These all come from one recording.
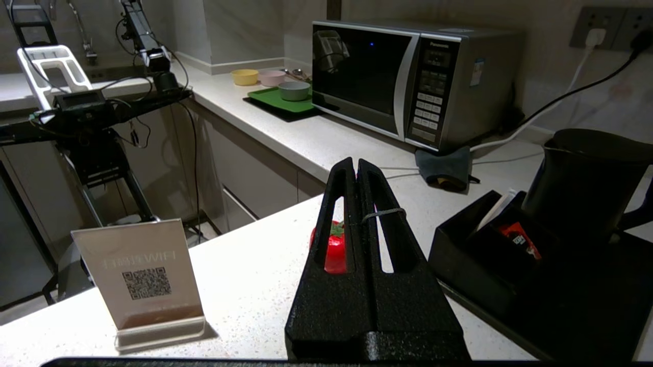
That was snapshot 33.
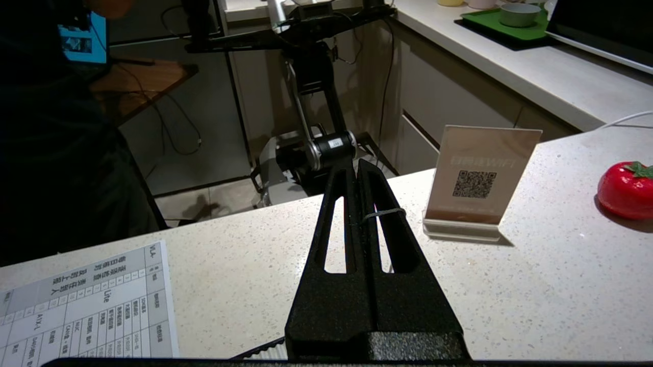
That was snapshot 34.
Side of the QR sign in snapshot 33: left.
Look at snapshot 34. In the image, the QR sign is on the right.
